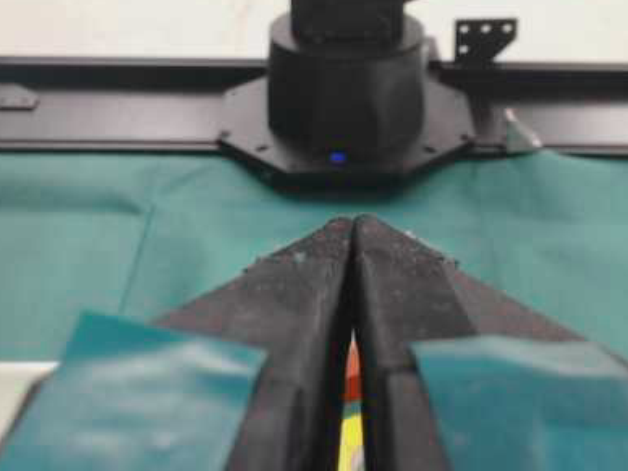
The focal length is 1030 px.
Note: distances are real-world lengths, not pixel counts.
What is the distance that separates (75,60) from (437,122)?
36.7cm

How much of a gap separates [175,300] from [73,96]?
355 millimetres

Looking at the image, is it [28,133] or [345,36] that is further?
[28,133]

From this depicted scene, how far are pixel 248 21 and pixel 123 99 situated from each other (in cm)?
224.2

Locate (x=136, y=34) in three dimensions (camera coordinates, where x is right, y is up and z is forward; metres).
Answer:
(-0.517, 0.586, 3.001)

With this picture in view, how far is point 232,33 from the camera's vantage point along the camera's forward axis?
119.05 inches

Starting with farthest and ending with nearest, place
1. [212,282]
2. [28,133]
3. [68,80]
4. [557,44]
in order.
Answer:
[557,44]
[68,80]
[28,133]
[212,282]

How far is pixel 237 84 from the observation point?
962 mm

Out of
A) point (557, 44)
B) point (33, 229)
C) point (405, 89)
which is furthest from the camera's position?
point (557, 44)

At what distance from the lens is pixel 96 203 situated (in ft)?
2.505

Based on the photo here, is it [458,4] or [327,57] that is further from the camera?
[458,4]

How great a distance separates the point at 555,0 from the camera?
127.15 inches

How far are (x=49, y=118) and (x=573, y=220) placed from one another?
1.498 feet

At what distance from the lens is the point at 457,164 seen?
80.7 cm

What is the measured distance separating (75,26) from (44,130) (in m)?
2.292

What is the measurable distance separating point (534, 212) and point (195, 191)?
0.824 ft

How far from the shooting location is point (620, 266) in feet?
2.252

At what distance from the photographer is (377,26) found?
0.793 metres

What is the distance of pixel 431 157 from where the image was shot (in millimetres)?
786

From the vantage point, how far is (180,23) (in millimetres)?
3088

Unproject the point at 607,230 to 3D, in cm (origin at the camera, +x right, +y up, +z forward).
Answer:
(20.7, 0.3, 72.3)

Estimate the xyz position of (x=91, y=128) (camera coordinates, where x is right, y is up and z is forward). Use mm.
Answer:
(-190, 91, 882)

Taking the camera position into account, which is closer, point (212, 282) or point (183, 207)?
point (212, 282)
